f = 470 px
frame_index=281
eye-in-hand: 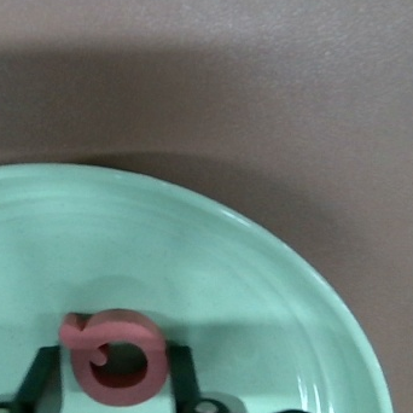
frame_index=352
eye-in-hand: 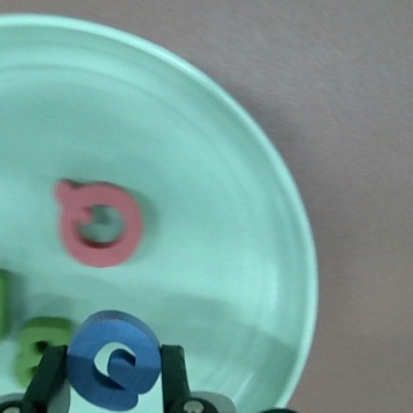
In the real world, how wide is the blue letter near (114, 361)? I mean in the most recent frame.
roughly 3 cm
